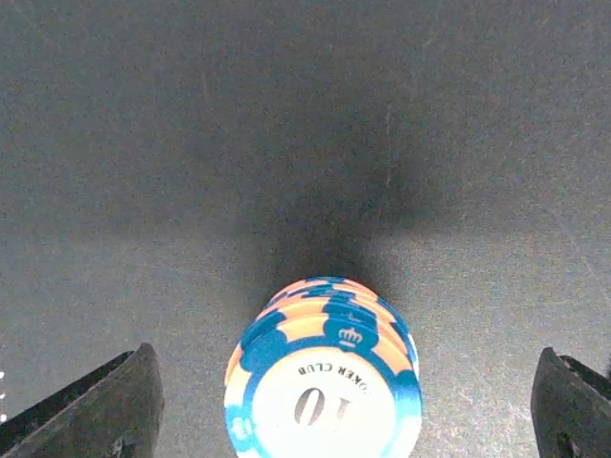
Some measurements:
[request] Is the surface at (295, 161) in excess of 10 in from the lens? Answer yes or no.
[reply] no
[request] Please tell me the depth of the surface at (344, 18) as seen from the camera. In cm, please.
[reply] Depth: 11.6 cm.
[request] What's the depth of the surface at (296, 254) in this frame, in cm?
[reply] About 12.8 cm from the camera.
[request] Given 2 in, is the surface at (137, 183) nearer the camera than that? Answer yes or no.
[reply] no
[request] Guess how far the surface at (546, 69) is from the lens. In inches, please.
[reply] I'd say 4.5 in.
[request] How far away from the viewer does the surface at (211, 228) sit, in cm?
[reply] It's about 12.9 cm away.
